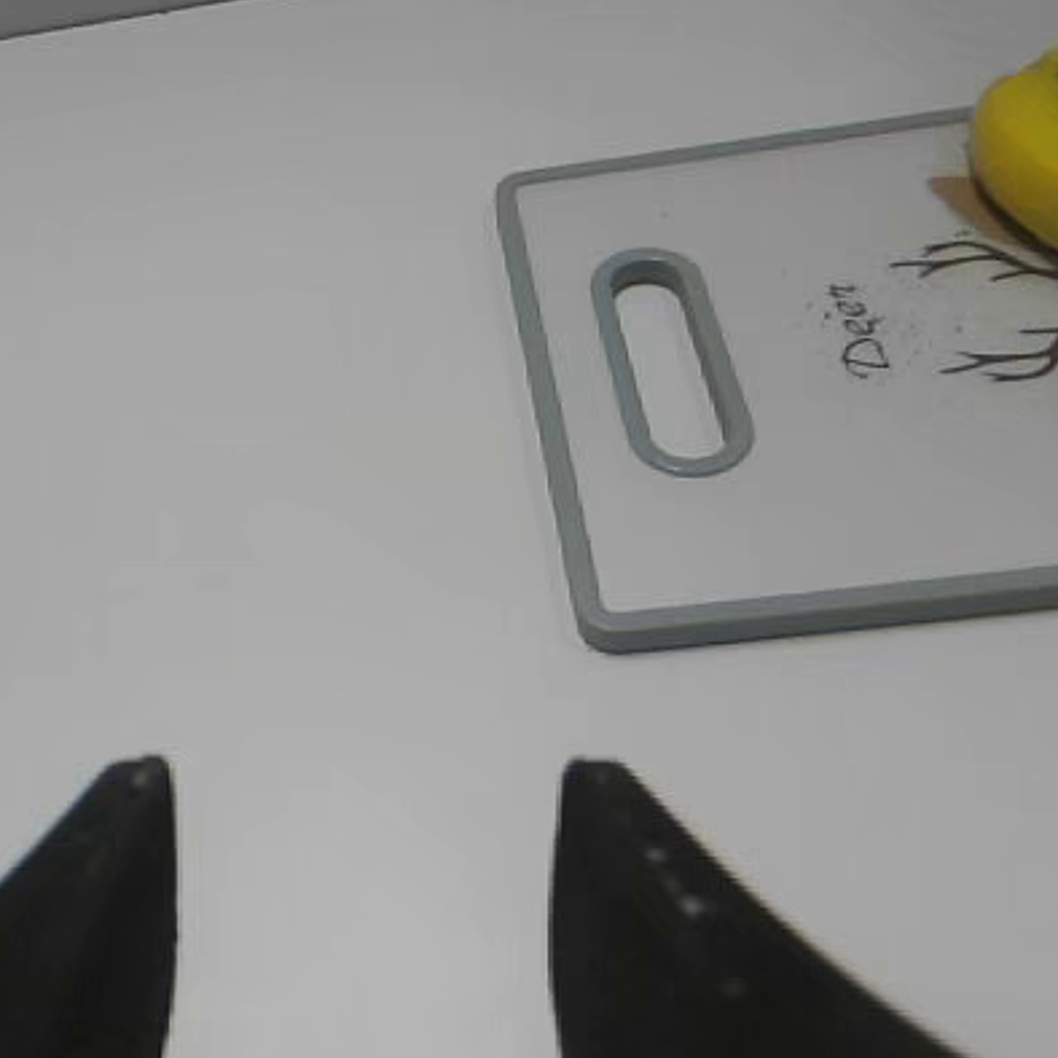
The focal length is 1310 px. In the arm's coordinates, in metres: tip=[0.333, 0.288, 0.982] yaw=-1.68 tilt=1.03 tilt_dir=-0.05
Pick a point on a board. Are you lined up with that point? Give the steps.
Board: pixel (570, 441)
Spot straight below the gripper: below the image
Offset right in the image ~ 0.052 m
Offset up in the image ~ 0.240 m
Image right, in the arm's axes = (cos(yaw), sin(yaw)) = (cos(-1.68), sin(-1.68)) = (-0.109, -0.994)
Image up, in the arm's axes = (-sin(yaw), cos(yaw)) = (0.994, -0.109)
Move = offset right * image right + offset up * image up = 0.052 * (-0.109, -0.994) + 0.240 * (0.994, -0.109) = (0.233, -0.078) m
Goal = tip + move = (0.333, 0.288) + (0.233, -0.078) = (0.566, 0.210) m
Distance to move = sqrt(0.233**2 + (-0.078)**2) = 0.246 m
Lined up (within 0.02 m)? 0.246 >= 0.02, so no
